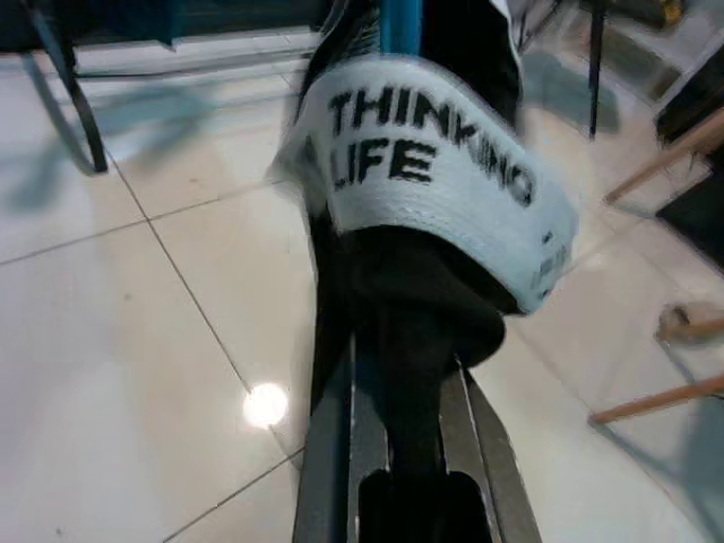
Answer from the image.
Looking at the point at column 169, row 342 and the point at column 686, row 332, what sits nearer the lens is the point at column 169, row 342.
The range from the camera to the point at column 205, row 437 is seventy-four centimetres.
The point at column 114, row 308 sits eighty-two centimetres from the camera.
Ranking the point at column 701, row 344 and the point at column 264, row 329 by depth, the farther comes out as the point at column 701, row 344.
